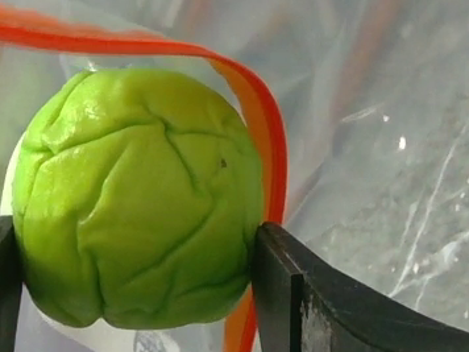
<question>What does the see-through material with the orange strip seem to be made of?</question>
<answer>Clear plastic</answer>
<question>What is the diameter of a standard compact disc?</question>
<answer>12 centimetres</answer>
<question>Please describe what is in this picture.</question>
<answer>A creased, lime-green object is between two black gripper fingers, with clear material and a curving orange strip behind it.</answer>
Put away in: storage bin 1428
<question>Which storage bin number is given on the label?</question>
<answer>The label gives storage bin 1428.</answer>
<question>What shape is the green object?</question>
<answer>Roundish, with creases</answer>
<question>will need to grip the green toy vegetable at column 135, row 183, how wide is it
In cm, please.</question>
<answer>5.9 cm</answer>
